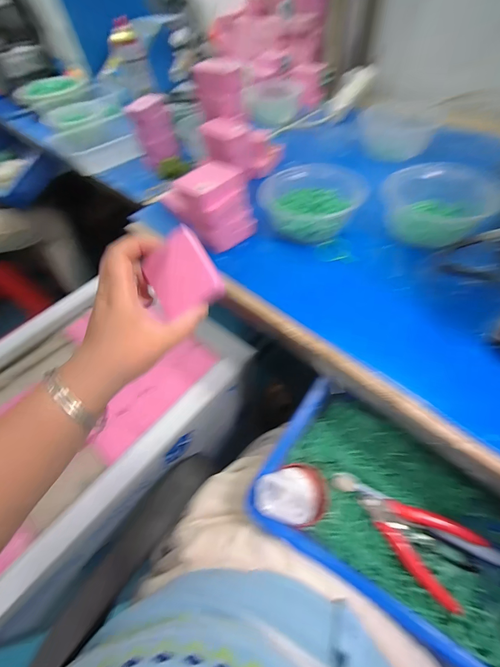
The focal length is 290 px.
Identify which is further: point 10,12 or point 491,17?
point 10,12

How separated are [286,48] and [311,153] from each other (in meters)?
0.39

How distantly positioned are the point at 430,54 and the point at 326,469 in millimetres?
884

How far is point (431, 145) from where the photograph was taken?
21.52 inches

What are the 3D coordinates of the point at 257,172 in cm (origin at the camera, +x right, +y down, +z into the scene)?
(1.5, -29.7, 54.2)

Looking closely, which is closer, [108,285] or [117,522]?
[108,285]

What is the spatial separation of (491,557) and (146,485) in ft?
1.43

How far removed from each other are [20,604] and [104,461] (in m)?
0.17

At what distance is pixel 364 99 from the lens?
2.259 ft

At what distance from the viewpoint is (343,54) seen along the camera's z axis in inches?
27.61

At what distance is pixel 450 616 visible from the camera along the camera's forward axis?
289 mm

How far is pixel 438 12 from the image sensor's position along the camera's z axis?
59.3 cm

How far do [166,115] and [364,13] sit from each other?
19.57 inches

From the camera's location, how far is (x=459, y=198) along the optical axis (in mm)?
394

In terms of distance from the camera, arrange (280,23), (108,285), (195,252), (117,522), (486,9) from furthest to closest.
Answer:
(280,23) > (486,9) > (117,522) > (195,252) > (108,285)

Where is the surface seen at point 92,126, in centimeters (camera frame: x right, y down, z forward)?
(-34.9, -46.0, 65.0)

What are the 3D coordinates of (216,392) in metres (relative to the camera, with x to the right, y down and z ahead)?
(-0.053, 0.094, 0.467)

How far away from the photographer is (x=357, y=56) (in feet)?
2.29

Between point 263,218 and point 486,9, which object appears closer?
point 263,218

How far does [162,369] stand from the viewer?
54.1 centimetres

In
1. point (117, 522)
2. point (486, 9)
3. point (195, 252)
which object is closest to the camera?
point (195, 252)

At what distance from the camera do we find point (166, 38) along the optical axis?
805mm

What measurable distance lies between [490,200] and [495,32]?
0.49 metres
